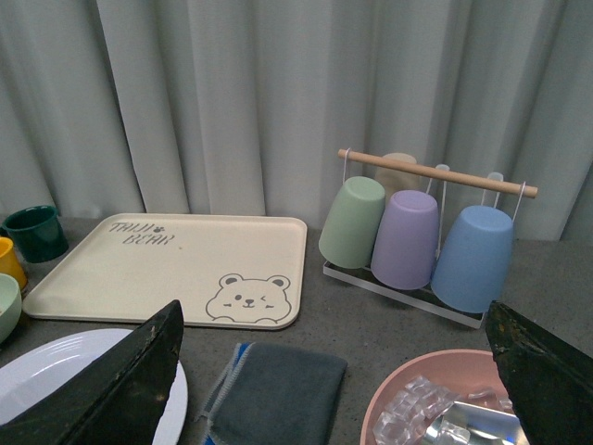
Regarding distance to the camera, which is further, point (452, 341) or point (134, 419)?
point (452, 341)

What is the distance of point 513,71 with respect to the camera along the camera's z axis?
20.68 inches

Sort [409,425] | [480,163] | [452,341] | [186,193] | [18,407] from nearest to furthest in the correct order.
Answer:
[409,425] → [18,407] → [452,341] → [480,163] → [186,193]

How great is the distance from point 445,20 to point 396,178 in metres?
0.221

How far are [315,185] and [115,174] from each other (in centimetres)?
36.3

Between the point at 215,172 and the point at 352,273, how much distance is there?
0.291m

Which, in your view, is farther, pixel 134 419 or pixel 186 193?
pixel 186 193

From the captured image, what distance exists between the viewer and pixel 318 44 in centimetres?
52.2

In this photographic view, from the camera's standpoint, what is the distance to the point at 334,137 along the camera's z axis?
592 millimetres

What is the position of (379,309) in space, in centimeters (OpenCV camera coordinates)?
(11.2, 11.2, 50.2)

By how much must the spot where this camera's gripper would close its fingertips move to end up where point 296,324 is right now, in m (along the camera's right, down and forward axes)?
(-0.009, 0.104, 0.379)

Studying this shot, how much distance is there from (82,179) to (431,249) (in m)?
0.621

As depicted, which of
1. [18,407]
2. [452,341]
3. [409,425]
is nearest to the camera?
[409,425]

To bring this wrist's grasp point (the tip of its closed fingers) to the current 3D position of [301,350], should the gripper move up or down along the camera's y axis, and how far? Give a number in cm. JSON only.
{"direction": "down", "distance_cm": 11.7}

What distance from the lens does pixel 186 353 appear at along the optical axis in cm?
44.0

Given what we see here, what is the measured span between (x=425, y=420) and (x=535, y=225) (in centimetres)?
51.3

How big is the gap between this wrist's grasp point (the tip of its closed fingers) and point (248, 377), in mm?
320

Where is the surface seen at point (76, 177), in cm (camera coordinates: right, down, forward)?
(-41.2, -9.3, 68.5)

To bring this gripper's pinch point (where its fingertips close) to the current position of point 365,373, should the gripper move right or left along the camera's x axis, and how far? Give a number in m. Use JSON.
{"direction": "right", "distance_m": 0.069}

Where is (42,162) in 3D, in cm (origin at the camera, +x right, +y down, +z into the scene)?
(-47.9, -12.1, 68.7)

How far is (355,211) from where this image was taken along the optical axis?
1.496 feet

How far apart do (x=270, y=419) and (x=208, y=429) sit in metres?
0.058

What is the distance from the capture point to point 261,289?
1.754ft

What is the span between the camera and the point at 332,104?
0.563 metres

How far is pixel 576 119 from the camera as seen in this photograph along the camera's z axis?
55.1 centimetres

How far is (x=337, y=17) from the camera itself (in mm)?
498

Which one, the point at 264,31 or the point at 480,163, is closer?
the point at 264,31
